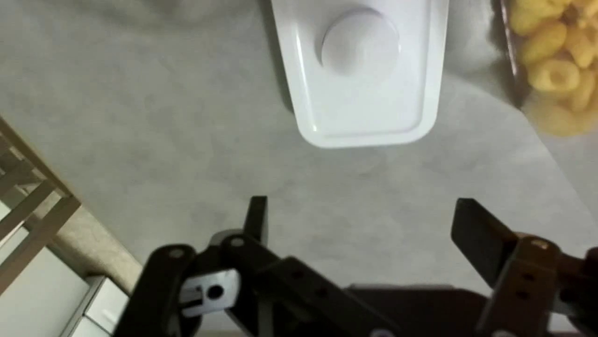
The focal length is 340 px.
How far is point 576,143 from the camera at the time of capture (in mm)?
300

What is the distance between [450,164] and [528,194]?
8.8 cm

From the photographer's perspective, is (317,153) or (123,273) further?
(123,273)

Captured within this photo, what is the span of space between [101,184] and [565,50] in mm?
462

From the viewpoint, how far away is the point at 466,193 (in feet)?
1.160

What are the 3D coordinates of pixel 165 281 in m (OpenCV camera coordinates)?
(-0.037, 0.030, 0.094)

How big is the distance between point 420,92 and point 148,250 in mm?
428

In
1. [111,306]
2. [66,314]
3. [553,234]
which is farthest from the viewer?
[111,306]

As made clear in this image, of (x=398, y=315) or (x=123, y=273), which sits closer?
(x=398, y=315)

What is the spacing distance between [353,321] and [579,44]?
233 millimetres

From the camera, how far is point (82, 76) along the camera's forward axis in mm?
321

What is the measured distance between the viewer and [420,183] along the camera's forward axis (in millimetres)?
353

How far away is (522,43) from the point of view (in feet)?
0.763

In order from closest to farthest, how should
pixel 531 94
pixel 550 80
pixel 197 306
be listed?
1. pixel 197 306
2. pixel 550 80
3. pixel 531 94

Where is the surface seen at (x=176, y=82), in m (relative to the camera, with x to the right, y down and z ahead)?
(-0.112, -0.080, 0.313)

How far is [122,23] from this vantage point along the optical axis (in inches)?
11.14

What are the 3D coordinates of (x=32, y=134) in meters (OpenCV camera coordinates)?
(-0.293, -0.039, 0.376)

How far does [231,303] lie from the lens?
115 mm

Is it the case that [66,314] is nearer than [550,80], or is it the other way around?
[550,80]

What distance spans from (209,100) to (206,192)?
12.6cm

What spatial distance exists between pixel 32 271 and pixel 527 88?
7.023ft

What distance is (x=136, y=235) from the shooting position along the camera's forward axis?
1.578 ft

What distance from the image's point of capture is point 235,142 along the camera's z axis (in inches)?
13.80
